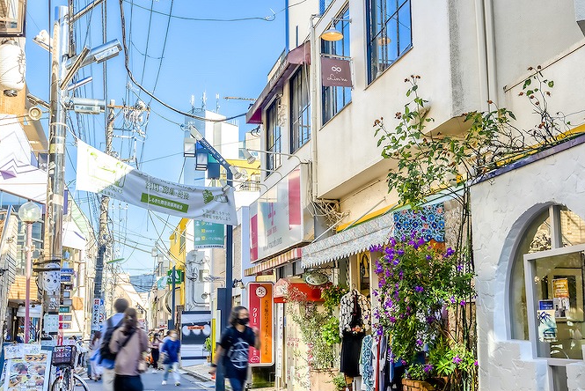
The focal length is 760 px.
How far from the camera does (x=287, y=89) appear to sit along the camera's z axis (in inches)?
802

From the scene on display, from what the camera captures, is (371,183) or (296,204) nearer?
(371,183)

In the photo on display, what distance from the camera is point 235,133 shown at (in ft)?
145

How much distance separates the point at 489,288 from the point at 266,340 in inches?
543

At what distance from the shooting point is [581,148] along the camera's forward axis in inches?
293

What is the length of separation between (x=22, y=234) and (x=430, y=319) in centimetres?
3592

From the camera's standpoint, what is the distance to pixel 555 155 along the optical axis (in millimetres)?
7928

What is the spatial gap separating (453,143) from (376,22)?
202 inches

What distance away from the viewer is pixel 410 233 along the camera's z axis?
1012cm

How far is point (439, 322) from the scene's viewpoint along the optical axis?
9983 mm

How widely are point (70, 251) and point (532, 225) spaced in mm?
47124

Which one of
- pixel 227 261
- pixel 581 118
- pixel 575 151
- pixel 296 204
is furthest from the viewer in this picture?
pixel 227 261

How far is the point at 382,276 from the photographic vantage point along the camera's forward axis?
11663 millimetres

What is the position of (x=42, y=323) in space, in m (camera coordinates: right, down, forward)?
(-5.87, 3.02, 18.12)

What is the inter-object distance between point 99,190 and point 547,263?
30.0ft

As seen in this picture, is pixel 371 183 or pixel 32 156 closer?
pixel 371 183

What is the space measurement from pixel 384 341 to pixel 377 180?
3.34 metres

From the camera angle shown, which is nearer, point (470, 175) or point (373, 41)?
point (470, 175)

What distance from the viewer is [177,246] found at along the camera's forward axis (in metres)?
60.3

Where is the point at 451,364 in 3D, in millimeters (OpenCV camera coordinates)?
(2031, 2149, 9560)

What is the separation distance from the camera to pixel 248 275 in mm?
22629

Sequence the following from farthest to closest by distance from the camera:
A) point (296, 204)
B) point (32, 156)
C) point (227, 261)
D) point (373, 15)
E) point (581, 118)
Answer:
point (32, 156)
point (227, 261)
point (296, 204)
point (373, 15)
point (581, 118)

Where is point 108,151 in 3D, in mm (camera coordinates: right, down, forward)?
(-7657, -1851, 32040)
